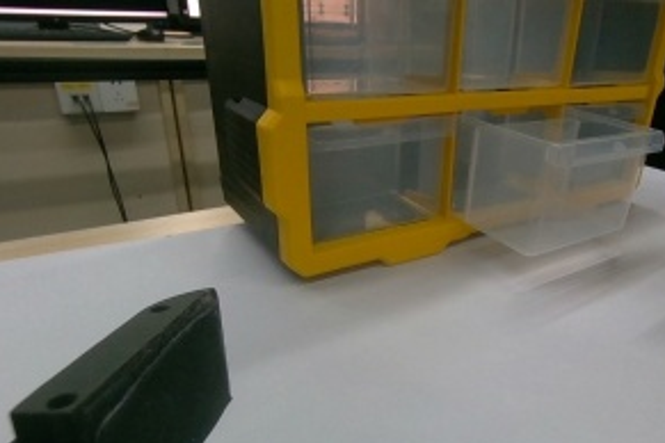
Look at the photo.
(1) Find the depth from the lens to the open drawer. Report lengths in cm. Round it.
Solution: 31 cm
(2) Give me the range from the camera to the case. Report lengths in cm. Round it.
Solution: 32 cm
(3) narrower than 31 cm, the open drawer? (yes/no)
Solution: yes
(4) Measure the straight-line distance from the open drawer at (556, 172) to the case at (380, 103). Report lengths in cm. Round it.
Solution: 12 cm
